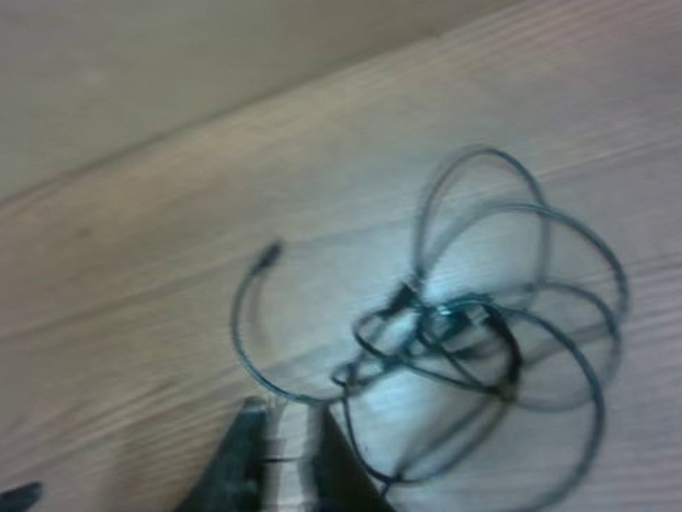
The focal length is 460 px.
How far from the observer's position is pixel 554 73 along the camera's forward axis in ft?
1.326

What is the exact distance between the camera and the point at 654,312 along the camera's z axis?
14.09 inches

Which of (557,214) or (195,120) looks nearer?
(557,214)

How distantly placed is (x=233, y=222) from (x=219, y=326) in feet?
0.332

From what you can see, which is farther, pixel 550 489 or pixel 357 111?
pixel 357 111

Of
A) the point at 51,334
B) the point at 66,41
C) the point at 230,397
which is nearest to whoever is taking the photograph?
the point at 66,41

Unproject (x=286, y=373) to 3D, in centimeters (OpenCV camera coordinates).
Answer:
(-4.9, 10.4, 40.7)

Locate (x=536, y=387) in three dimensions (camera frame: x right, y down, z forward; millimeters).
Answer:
(147, 100, 364)

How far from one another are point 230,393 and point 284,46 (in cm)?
31.7

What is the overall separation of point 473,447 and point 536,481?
47mm

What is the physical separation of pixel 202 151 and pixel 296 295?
18.4cm

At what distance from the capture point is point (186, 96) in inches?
17.08

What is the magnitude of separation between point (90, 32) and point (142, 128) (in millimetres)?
135

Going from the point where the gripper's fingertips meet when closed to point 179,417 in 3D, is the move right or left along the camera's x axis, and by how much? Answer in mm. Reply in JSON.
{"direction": "left", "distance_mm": 142}

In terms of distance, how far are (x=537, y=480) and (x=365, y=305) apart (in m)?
0.181

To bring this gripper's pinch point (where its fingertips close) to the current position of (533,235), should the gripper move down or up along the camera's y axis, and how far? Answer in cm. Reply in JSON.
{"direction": "up", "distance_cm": 5.1}

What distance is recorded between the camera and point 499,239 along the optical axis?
389 mm

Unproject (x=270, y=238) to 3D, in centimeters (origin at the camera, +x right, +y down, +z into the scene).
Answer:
(-6.7, -1.7, 43.3)

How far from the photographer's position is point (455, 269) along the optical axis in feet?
1.288

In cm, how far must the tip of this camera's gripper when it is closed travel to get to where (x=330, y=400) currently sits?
31.3

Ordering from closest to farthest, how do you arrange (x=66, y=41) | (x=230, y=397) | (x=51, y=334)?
(x=66, y=41) → (x=230, y=397) → (x=51, y=334)

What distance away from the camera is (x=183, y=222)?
1.499 ft

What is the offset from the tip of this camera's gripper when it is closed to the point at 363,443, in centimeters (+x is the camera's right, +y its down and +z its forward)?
(2.7, 11.9, 28.8)

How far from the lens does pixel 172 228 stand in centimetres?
45.9

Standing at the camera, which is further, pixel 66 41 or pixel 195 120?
pixel 195 120

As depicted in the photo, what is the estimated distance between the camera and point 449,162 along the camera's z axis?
41.0 centimetres

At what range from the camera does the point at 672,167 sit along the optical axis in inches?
14.66
